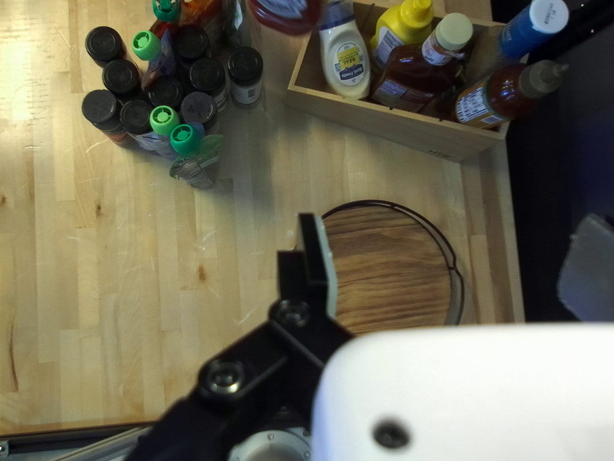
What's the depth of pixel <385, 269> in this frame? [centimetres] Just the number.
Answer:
63.5
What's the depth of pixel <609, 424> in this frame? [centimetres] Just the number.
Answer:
6.8
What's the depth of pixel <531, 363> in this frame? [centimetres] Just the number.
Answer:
7.7
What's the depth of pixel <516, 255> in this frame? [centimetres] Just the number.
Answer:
68.4
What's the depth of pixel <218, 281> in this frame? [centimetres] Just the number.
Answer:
62.9
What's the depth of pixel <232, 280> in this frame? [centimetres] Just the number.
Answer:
63.2
